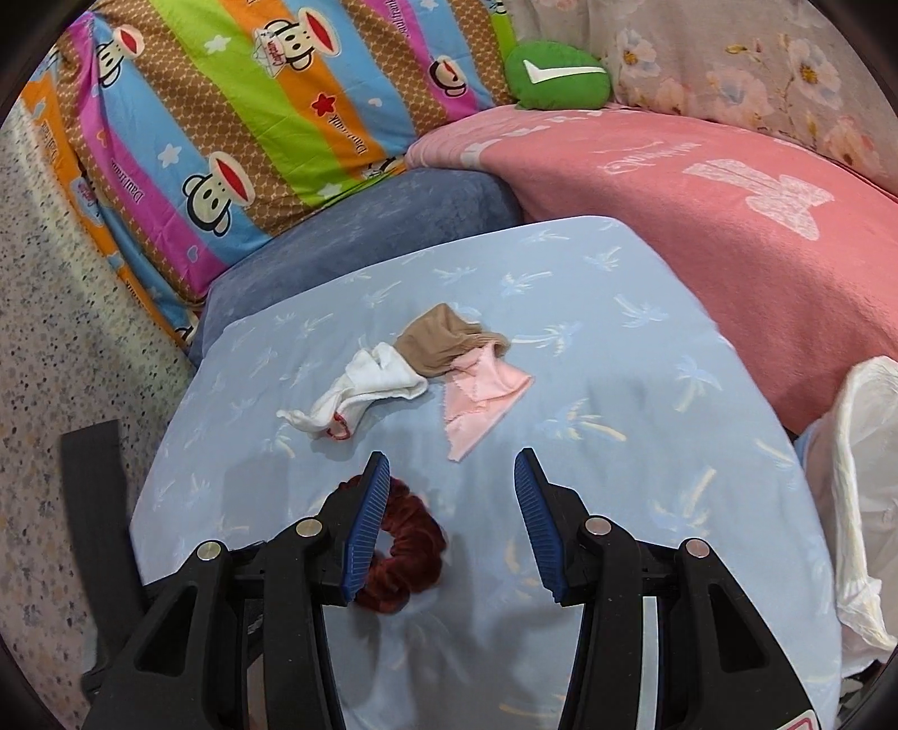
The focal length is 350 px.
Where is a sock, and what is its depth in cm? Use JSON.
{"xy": [365, 391], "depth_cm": 25.1}
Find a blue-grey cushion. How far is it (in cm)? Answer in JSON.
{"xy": [365, 231], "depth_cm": 62.3}
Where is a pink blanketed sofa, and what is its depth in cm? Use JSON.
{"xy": [702, 186], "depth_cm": 29.5}
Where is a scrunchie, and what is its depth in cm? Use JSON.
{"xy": [407, 553], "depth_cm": 16.9}
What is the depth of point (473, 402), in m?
0.243
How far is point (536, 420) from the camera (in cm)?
22.6
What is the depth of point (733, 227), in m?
0.259
